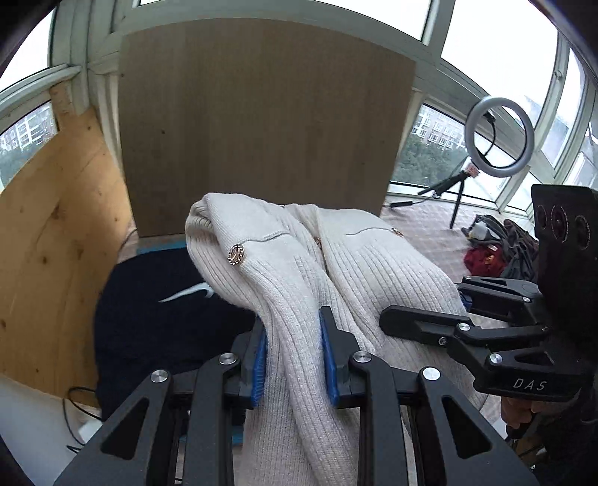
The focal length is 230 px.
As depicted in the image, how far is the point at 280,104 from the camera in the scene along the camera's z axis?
12.70 inches

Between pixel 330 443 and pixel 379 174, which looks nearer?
pixel 330 443

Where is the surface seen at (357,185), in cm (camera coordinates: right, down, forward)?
(12.6, -13.8, 45.6)

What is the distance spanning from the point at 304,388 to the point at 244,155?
14.52 inches

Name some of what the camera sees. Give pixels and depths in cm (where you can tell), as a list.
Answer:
- pale pine panel (56,243)
- tall brown wooden board (261,131): 34.2 cm
- small tripod (501,135)

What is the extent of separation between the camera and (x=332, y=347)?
0.086m

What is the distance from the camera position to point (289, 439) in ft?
0.253

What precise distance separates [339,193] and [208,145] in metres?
0.271

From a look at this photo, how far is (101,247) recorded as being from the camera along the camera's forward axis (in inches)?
11.44

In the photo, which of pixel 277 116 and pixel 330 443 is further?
pixel 277 116

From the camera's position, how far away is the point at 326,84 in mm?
316

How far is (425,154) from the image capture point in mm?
603

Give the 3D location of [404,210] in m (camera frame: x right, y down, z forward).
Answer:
(0.307, -0.117, 0.598)

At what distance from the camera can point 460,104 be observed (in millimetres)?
386

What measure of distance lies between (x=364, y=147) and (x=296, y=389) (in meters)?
0.434

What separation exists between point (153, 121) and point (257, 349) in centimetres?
38.6

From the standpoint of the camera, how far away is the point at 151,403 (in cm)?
4.9

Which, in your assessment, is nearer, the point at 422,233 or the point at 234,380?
the point at 234,380
